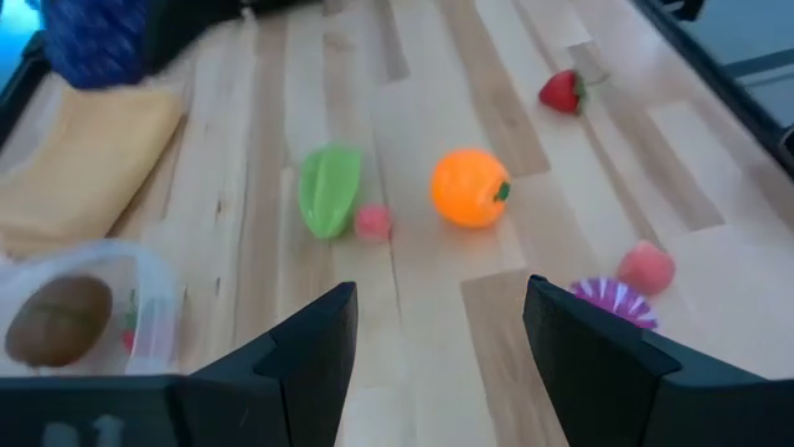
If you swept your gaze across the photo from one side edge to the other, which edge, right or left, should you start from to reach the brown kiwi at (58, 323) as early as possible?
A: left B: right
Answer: A
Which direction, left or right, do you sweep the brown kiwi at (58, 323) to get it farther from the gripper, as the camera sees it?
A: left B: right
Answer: A
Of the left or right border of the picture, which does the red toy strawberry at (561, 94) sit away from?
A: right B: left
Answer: B
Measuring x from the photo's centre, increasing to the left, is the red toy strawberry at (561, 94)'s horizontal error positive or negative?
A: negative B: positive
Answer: A
